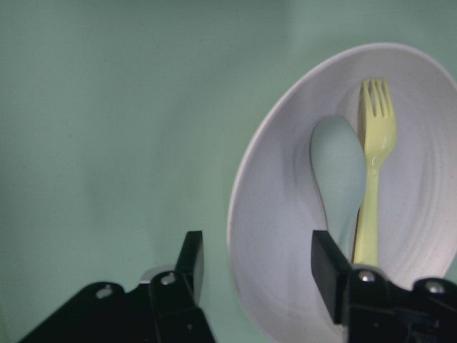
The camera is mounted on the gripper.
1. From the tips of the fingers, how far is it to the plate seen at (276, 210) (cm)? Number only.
4.6
